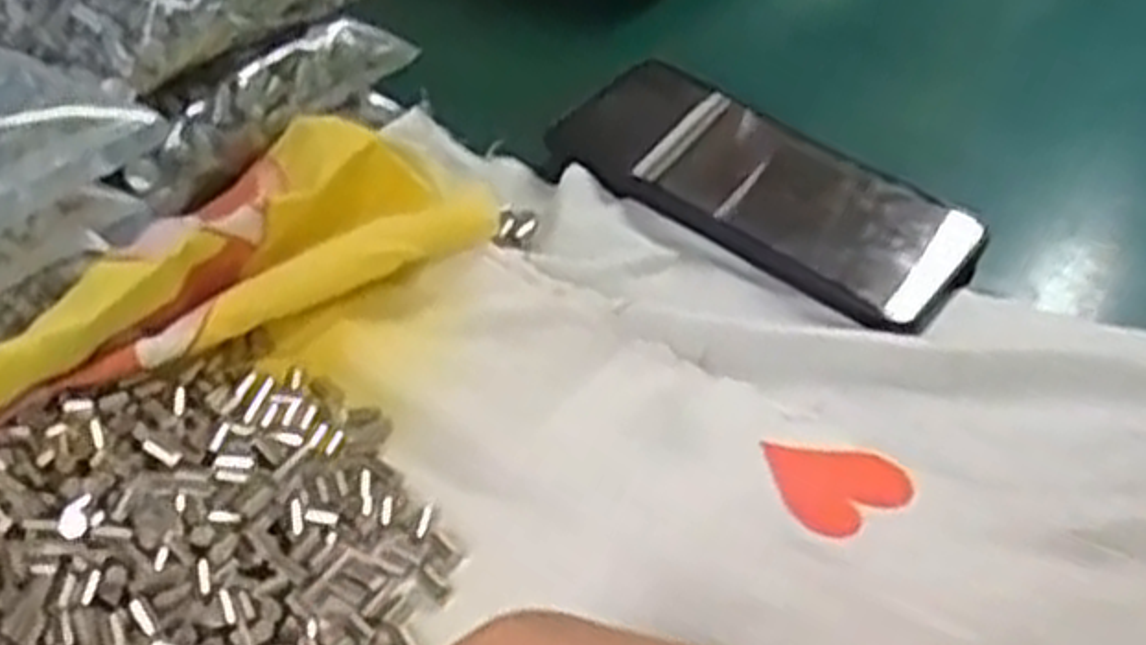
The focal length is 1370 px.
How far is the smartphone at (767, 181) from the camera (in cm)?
52.9
